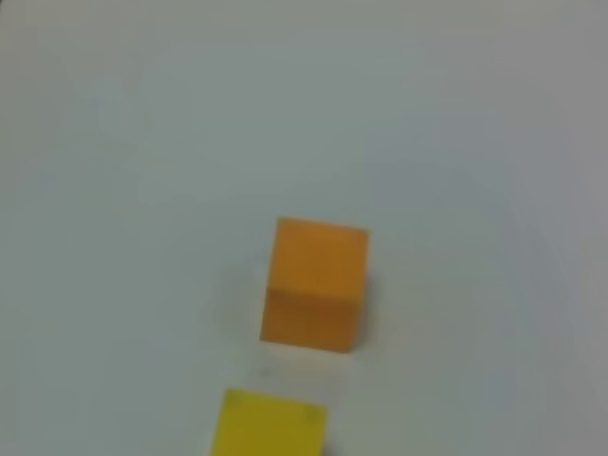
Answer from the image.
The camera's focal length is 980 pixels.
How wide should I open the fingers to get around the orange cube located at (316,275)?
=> 4.0 centimeters.
